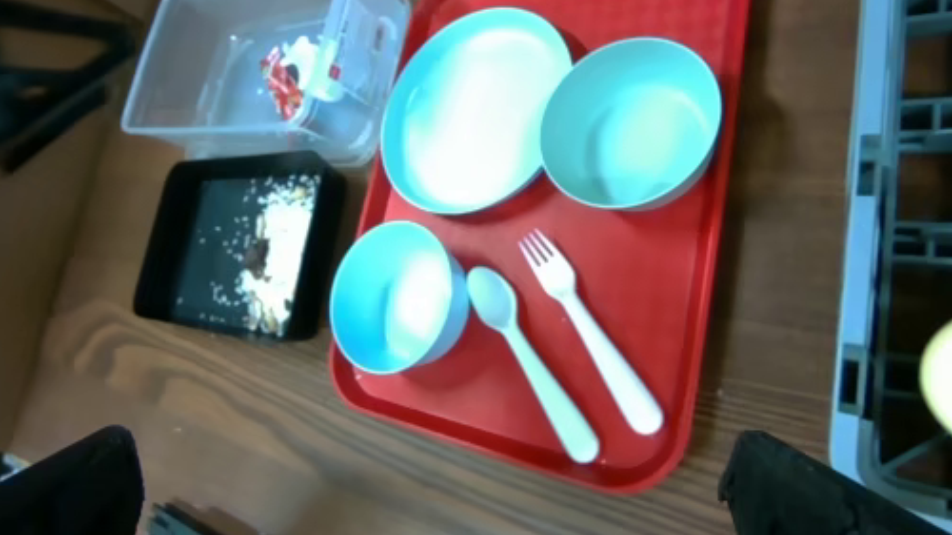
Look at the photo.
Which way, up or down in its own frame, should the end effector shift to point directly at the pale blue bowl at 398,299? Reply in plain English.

To aim directly at the pale blue bowl at 398,299, the end effector must shift, in its own frame, down.

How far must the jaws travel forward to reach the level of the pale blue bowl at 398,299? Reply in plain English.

In the pointing direction, the distance still to close between the jaws and the pale blue bowl at 398,299 is 38.1 cm.

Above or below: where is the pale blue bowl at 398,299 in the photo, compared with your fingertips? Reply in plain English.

In the photo, the pale blue bowl at 398,299 is above the fingertips.

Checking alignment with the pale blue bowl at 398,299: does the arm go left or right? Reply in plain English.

With the gripper as reference, the pale blue bowl at 398,299 sits to the left.

